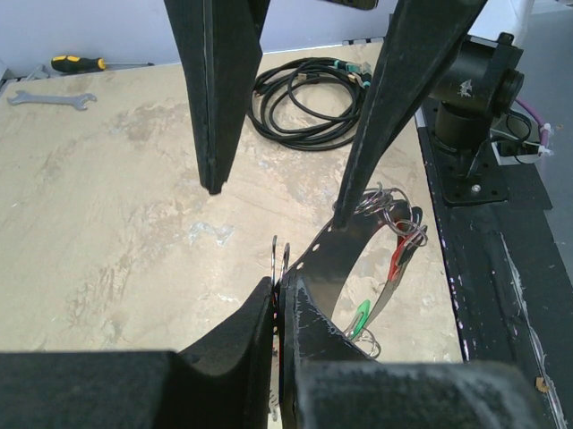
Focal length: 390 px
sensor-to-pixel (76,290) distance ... 18 in.
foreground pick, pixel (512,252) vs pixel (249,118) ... Pixel (512,252).
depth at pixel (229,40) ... 4 in.
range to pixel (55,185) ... 22 in.
